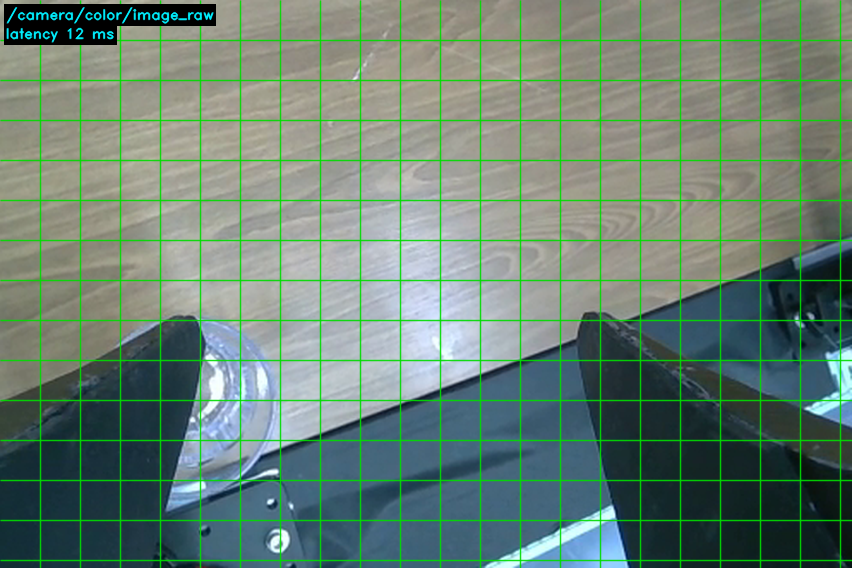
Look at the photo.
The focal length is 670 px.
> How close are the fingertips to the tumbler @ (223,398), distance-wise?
~11.0 inches
